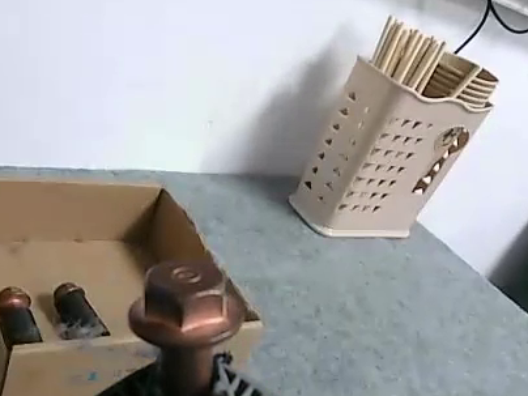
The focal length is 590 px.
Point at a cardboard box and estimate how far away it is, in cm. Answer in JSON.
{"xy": [34, 234], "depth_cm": 42.5}
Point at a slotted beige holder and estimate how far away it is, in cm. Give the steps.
Position in the image: (392, 141)
Edges: (350, 235), (418, 96)
Size in pixels = √((418 − 350)² + (235 − 96)²) = 155 px
True size ≈ 16.0 cm
Distance = focal length × true size ÷ size in pixels = 590 × 16.0 ÷ 155 = 60.9 cm
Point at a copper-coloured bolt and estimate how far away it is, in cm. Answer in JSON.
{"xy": [188, 313], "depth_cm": 10.8}
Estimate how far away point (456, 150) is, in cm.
61.9
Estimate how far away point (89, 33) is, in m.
0.471
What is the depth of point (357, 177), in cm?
57.8
